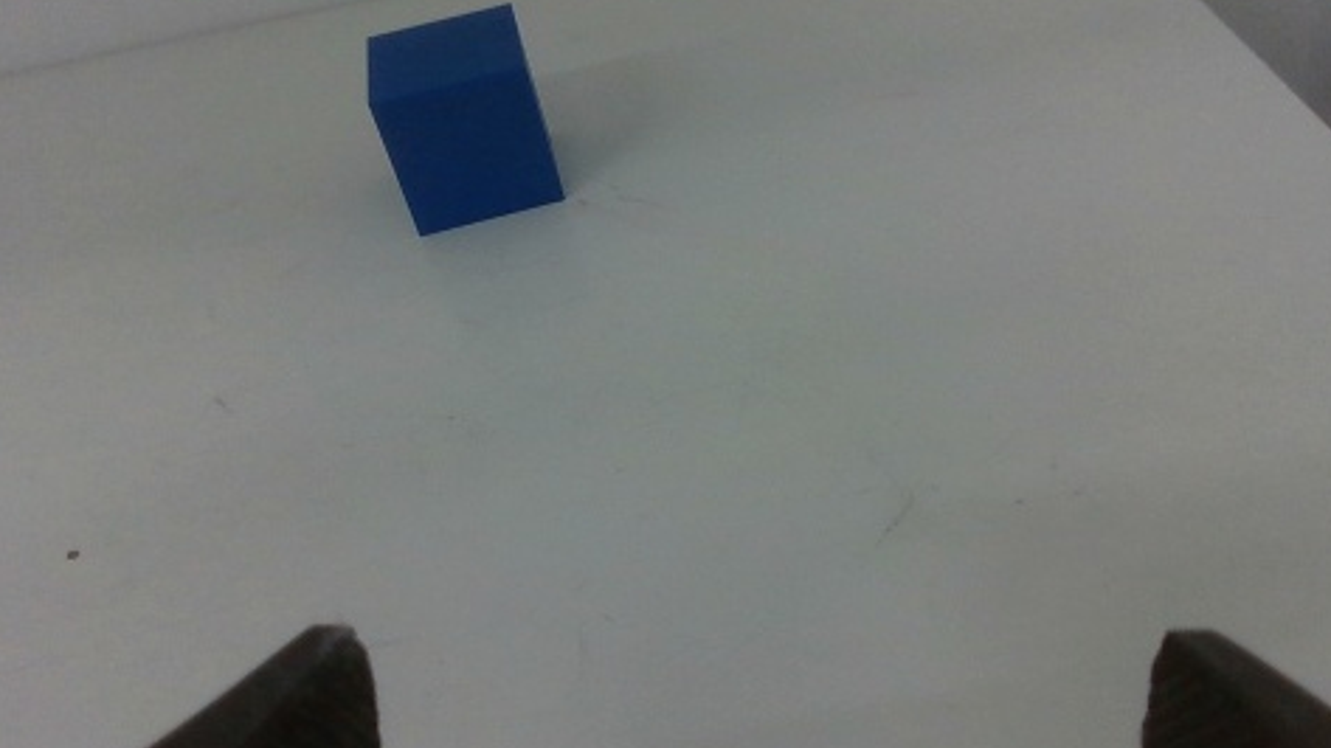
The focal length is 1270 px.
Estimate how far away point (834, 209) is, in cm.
40.3
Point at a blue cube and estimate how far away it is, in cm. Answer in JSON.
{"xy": [465, 116], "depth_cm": 41.0}
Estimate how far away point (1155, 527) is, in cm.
28.1
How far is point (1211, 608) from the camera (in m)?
0.262
